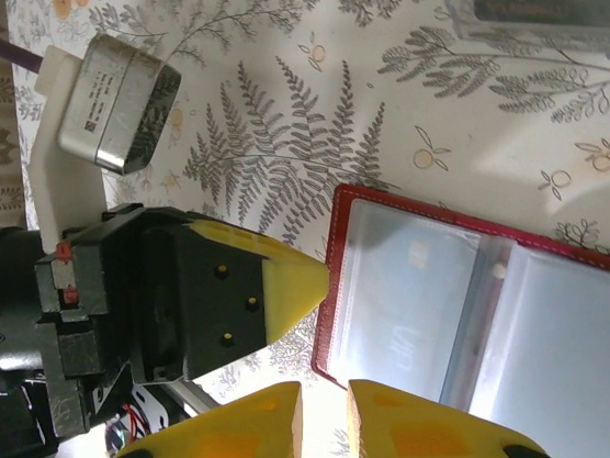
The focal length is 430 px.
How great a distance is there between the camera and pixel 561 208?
14.5 cm

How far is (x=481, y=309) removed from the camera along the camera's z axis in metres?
0.160

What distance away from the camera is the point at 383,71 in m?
0.182

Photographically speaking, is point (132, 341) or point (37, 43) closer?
point (132, 341)

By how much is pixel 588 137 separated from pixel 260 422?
0.135m

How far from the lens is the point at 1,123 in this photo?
1.850ft

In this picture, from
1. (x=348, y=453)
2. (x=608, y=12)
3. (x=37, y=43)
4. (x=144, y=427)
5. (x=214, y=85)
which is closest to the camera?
(x=608, y=12)

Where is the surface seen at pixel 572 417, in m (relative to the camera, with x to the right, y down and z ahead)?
(0.093, 0.066, 0.143)

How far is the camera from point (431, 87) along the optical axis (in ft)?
0.555

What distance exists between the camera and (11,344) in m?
0.156

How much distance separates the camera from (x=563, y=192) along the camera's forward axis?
14.3 cm

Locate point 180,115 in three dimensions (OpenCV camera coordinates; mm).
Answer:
(-82, -74, 286)

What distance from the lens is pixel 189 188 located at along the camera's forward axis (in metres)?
0.293

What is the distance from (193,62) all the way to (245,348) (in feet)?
0.608

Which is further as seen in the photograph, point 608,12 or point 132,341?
point 132,341

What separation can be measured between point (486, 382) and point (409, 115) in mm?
111

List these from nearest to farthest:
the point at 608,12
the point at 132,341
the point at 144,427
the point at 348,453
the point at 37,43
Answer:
the point at 608,12
the point at 132,341
the point at 348,453
the point at 144,427
the point at 37,43

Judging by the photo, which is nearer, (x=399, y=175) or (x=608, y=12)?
(x=608, y=12)

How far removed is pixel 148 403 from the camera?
1.220ft

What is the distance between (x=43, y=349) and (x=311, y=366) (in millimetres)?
142

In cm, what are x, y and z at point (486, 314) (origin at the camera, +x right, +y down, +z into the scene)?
(6.9, 3.2, 15.9)

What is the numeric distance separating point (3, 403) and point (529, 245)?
1.191ft

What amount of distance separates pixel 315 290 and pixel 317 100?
0.300ft
